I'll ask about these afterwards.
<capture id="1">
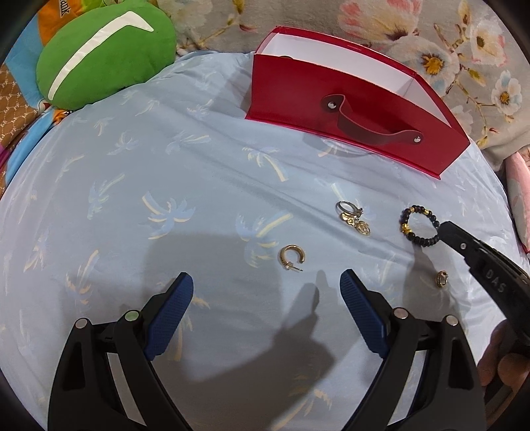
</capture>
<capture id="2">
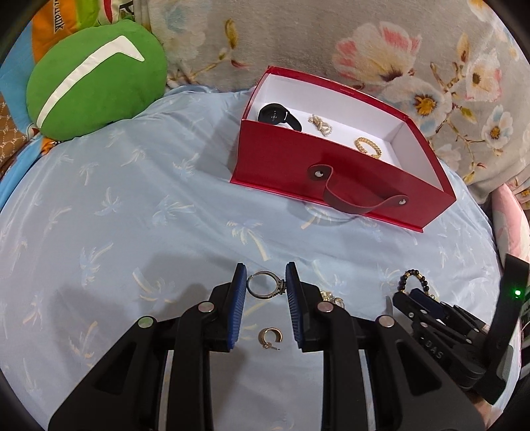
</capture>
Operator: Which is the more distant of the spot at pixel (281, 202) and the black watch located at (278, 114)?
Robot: The black watch located at (278, 114) is the farther one.
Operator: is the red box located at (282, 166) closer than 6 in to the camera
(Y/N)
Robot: N
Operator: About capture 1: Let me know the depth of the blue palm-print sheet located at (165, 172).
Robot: 7 in or so.
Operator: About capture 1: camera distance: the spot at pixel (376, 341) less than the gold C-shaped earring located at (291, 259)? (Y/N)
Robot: Y
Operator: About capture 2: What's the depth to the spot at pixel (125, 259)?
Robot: About 6 in from the camera.
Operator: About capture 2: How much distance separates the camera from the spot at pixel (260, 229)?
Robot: 8 in.
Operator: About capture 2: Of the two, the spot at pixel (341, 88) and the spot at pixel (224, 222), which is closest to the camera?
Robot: That's the spot at pixel (224, 222).
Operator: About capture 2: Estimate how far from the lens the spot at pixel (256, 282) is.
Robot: That's 7 in.
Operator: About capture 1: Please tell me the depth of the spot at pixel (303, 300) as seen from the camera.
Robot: Close to 5 in.
